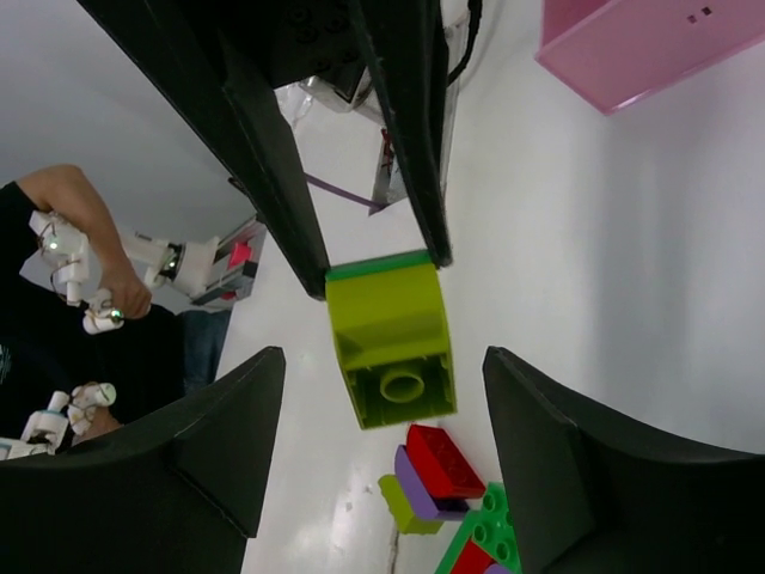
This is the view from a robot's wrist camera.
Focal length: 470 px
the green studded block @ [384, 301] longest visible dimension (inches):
2
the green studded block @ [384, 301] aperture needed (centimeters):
3
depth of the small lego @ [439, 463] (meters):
0.31
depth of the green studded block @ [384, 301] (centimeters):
13
